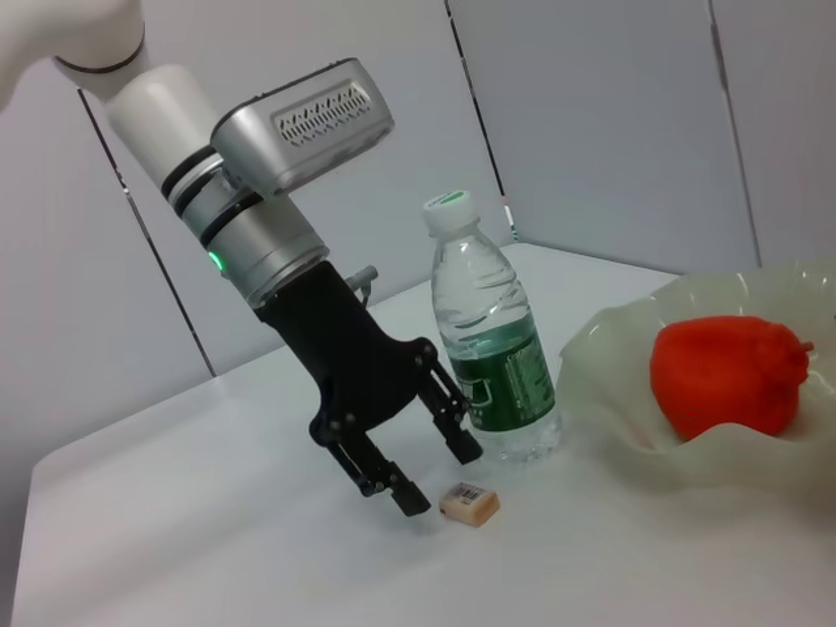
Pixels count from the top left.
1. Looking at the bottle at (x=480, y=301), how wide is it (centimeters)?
5.9 centimeters
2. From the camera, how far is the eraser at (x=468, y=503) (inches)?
18.6 inches
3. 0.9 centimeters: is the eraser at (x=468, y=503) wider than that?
Yep
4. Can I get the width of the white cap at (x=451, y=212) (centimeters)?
3.0 centimeters
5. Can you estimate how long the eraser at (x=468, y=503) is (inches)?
1.3 inches
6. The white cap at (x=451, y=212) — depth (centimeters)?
46.2 centimeters
